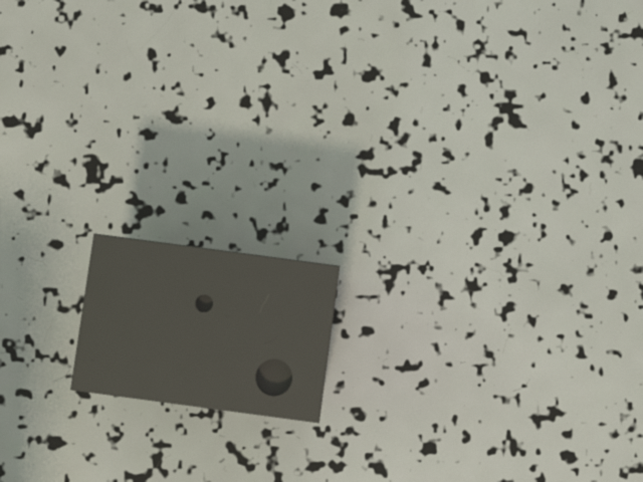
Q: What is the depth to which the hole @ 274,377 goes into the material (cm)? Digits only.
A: 0.6
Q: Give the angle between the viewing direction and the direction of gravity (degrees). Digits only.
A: 4
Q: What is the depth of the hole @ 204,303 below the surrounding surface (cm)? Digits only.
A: 0.5
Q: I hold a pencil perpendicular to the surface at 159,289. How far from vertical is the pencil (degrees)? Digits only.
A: 0
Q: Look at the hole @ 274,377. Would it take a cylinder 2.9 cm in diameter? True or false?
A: False.
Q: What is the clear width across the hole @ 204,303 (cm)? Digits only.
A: 0.7
